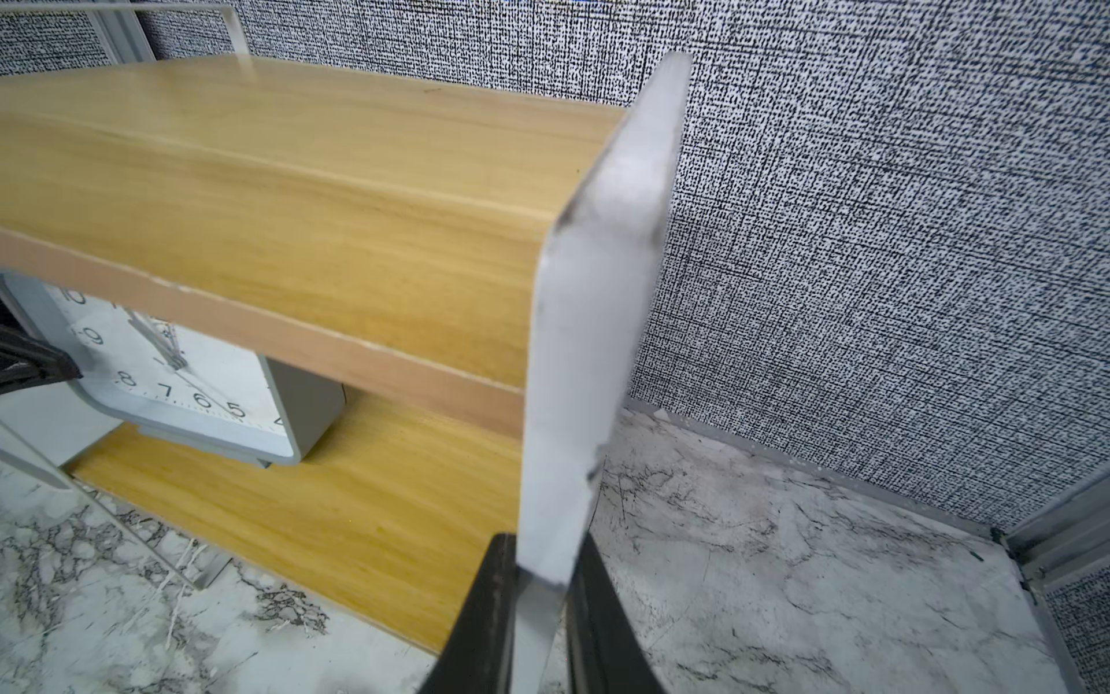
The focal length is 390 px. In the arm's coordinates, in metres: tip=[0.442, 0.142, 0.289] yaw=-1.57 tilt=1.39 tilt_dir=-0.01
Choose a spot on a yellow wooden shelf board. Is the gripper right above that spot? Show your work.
Yellow wooden shelf board: pixel (376, 521)
Spot straight below the gripper: (544, 558)
Gap right in the image ≈ -0.089 m
Gap up in the image ≈ 0.070 m
Image right, in the arm's axes = (cos(yaw), sin(yaw)) = (cos(-1.57), sin(-1.57)) = (0.001, -1.000)
Image up, in the arm's axes = (-sin(yaw), cos(yaw)) = (1.000, 0.001)
Move = gap right × image right + gap up × image up = -0.089 × (0.001, -1.000) + 0.070 × (1.000, 0.001) = (0.070, 0.089) m
Goal = tip + move = (0.442, 0.142) + (0.070, 0.089) = (0.512, 0.231) m
Distance to move = √(0.070² + 0.089²) = 0.113 m
Lined up (within 0.02 m)? 0.113 ≥ 0.02, so no
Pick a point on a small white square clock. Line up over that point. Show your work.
Small white square clock: pixel (202, 394)
Spot straight below the gripper: (544, 558)
Gap right in the image ≈ -0.179 m
Gap up in the image ≈ 0.100 m
Image right, in the arm's axes = (cos(yaw), sin(yaw)) = (cos(-1.57), sin(-1.57)) = (0.001, -1.000)
Image up, in the arm's axes = (-sin(yaw), cos(yaw)) = (1.000, 0.001)
Move = gap right × image right + gap up × image up = -0.179 × (0.001, -1.000) + 0.100 × (1.000, 0.001) = (0.100, 0.179) m
Goal = tip + move = (0.442, 0.142) + (0.100, 0.179) = (0.542, 0.321) m
Distance to move = √(0.100² + 0.179²) = 0.205 m
Lined up already (within 0.02 m)? 0.205 ≥ 0.02, so no
